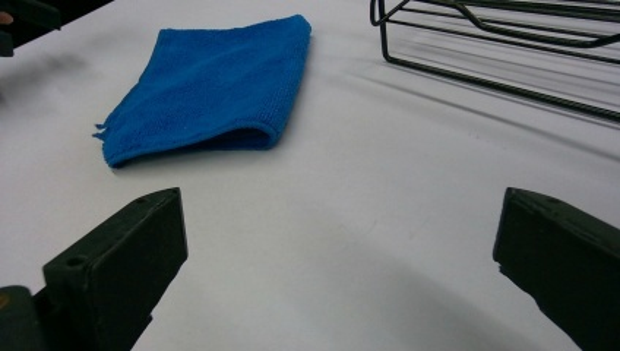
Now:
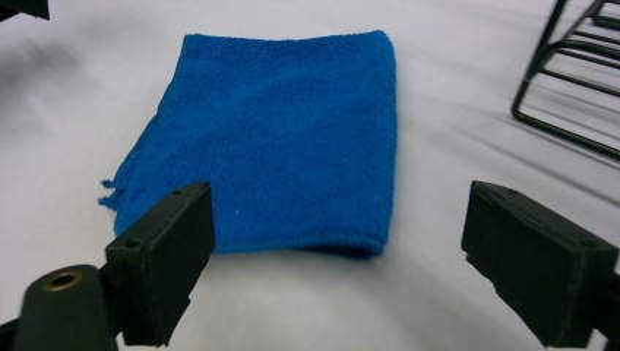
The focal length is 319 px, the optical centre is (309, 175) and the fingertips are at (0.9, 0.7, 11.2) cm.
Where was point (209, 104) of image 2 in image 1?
[175, 72]
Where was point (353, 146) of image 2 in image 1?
[266, 82]
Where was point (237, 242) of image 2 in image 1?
[182, 140]
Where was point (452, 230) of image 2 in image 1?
[331, 128]
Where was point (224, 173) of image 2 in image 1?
[179, 108]
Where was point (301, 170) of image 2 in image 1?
[232, 101]
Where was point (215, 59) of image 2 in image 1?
[182, 44]
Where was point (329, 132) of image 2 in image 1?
[254, 78]
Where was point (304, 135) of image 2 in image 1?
[237, 82]
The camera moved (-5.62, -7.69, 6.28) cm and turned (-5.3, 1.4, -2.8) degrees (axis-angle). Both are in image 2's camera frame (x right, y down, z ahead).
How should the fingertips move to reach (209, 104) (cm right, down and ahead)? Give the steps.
Same point in image 1: (175, 72)
Lens distortion: small
With the camera's turn undone = (175, 72) rotated by (5.3, -1.4, 2.8) degrees = (167, 30)
Shift in y = 30 - 104 = -74 px
Pixels from centre = 30 - 175 = -145 px
Depth = (focal length * move down - pixels from centre * move ahead) / shift = (319 * (-7.69) - (-145) * 6.28) / (-74) = (-2453.11 - (-910.6)) / (-74) = -1542.51 / (-74) = 20.8 cm
Right of the camera = (x - centre x) * depth / focal length = (209 - 309) * 20.8 / 319 = -6.5 cm
Down from the camera = (y - centre y) * depth / focal length = (104 - 175) * 20.8 / 319 = -4.6 cm
Offset = (right, down, depth) - fingertips = (-6.5, -4.6, 20.8) - (0.9, 0.7, 11.2) = (-7.4, -5.3, 9.6) cm
Is that point where the fingertips would close? no
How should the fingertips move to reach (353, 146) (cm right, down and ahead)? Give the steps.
Same point in image 1: (266, 82)
Lens distortion: small
With the camera's turn undone = (266, 82) rotated by (5.3, -1.4, 2.8) degrees = (262, 46)
Shift in y = 46 - 146 = -100 px
Pixels from centre = 46 - 175 = -129 px
Depth = (focal length * move down - pixels from centre * move ahead) / shift = (319 * (-7.69) - (-129) * 6.28) / (-100) = (-2453.11 - (-810.12)) / (-100) = -1642.99 / (-100) = 16.4 cm
Right of the camera = (x - centre x) * depth / focal length = (353 - 309) * 16.4 / 319 = 2.3 cm
Down from the camera = (y - centre y) * depth / focal length = (146 - 175) * 16.4 / 319 = -1.5 cm
Offset = (right, down, depth) - fingertips = (2.3, -1.5, 16.4) - (0.9, 0.7, 11.2) = (1.4, -2.2, 5.2) cm
Is that point where the fingertips would close? no
